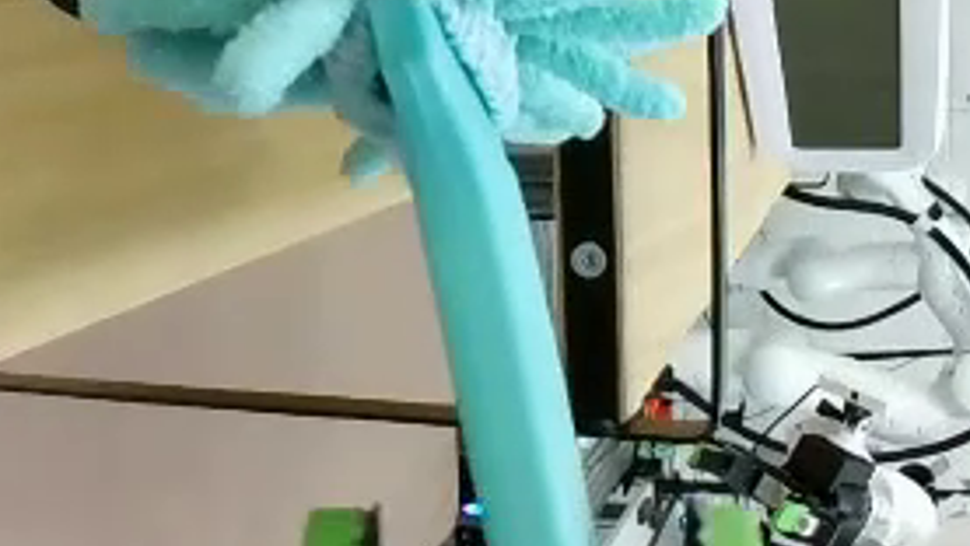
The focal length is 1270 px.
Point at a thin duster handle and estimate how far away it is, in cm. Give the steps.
Pixel: (506, 362)
Edge pixels: (484, 517), (583, 496)
Span in pixels = sqrt((583 - 484)^2 + (517 - 496)^2) = 101 px
Real span: about 1.1 cm
Distance = focal length * real span / span in pixels = 1270 * 1.1 / 101 = 13.8 cm
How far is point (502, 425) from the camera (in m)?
0.130
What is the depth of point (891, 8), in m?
0.405
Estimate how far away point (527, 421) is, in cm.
13.0
